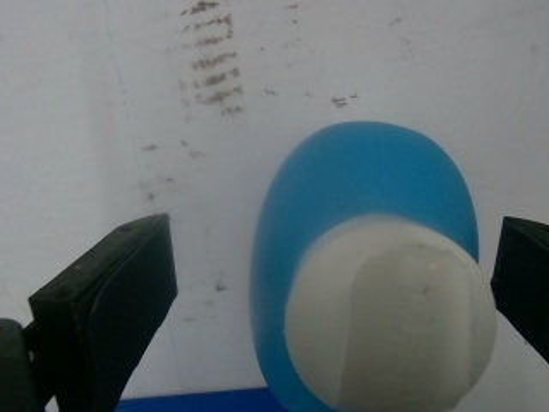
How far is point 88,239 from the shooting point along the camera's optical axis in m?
0.258

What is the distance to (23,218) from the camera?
0.261 meters

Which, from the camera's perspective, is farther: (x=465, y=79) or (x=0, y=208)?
(x=0, y=208)

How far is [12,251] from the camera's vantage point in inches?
10.41

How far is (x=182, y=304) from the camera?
10.12 inches

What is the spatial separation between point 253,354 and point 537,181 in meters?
0.219

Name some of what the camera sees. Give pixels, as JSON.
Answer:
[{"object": "blue plastic bottle", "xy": [361, 198]}]

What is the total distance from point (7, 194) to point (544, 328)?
303mm

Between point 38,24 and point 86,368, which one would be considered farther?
point 38,24

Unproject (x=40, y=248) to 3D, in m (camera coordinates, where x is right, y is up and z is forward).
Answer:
(-0.160, -0.029, 0.262)

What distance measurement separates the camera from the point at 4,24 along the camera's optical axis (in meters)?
0.246

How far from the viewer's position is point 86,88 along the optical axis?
24.6cm

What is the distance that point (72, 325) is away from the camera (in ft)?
0.203

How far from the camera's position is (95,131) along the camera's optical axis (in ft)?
0.817

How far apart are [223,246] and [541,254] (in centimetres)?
19.7

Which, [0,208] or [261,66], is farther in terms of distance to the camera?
[0,208]

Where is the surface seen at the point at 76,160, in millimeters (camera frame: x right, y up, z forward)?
(-131, 30, 252)

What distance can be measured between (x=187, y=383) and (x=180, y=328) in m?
0.041
